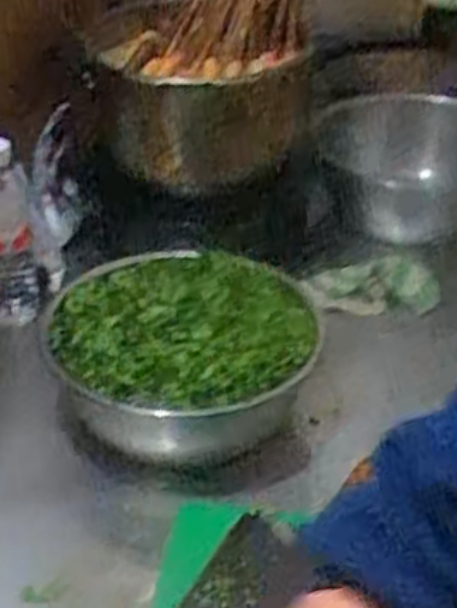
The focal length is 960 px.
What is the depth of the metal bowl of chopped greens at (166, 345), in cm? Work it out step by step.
Opposite edges: (42, 347), (322, 347)
Actual size ≈ 30.9 cm
Size in the image = 322 - 42 = 280 px
Depth = focal length × actual size / size in the image = 960 × 30.9 / 280 = 105.9 cm
